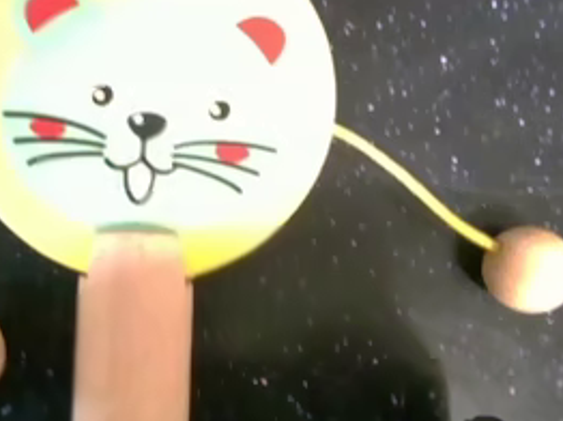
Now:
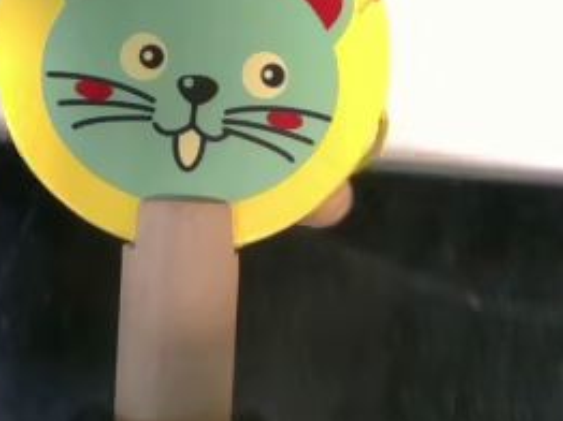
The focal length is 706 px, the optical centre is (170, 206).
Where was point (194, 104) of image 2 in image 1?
moved
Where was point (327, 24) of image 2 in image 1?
moved
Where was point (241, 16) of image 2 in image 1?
moved
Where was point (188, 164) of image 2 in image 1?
moved
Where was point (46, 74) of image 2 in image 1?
moved
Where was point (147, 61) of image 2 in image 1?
moved
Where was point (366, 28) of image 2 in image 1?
moved
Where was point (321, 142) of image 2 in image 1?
moved
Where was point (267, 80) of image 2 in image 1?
moved
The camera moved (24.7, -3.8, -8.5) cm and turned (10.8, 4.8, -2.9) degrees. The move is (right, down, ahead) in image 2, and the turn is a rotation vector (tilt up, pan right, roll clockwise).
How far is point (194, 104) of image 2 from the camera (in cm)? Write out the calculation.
In image 1: it moved, so can't triangulate
Depth by eye ≈ 9.4 cm
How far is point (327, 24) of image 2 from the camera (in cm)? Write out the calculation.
In image 1: it moved, so can't triangulate
Depth by eye ≈ 9.7 cm
